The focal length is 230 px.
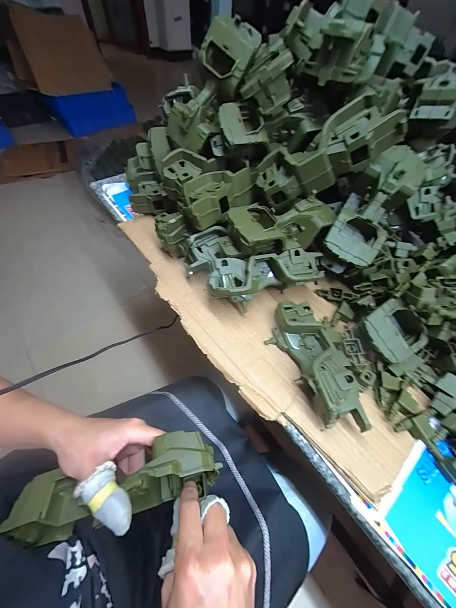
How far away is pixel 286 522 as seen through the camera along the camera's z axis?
33.5 centimetres

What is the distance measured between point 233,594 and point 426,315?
1.071 feet

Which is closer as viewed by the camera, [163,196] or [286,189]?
[286,189]

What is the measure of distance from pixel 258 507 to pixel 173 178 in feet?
1.693

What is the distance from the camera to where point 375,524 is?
0.812 ft

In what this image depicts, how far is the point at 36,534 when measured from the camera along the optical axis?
210 mm

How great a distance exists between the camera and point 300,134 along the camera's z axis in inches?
14.03

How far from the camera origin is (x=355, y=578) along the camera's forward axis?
2.363 ft

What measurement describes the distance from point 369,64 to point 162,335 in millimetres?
1003

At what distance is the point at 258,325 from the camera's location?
36.6cm

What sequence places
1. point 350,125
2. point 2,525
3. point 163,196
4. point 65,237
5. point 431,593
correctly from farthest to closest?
point 65,237 > point 163,196 > point 350,125 > point 431,593 > point 2,525

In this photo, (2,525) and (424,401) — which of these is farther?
(424,401)

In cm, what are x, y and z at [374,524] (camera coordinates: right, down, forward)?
(15.5, 23.3, 24.8)

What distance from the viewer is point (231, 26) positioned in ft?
0.983

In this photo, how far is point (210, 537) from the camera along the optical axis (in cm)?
17.6

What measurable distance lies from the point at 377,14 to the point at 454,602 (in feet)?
2.358

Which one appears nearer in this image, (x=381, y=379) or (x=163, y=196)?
(x=381, y=379)

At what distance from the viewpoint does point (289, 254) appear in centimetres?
35.3

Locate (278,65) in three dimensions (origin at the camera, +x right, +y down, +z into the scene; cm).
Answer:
(6.5, -30.3, 29.9)

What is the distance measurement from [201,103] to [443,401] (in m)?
0.537

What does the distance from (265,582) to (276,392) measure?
23.9 cm

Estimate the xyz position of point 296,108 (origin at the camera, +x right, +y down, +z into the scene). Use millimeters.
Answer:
(99, -284, 340)

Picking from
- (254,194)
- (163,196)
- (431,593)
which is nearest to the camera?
(431,593)
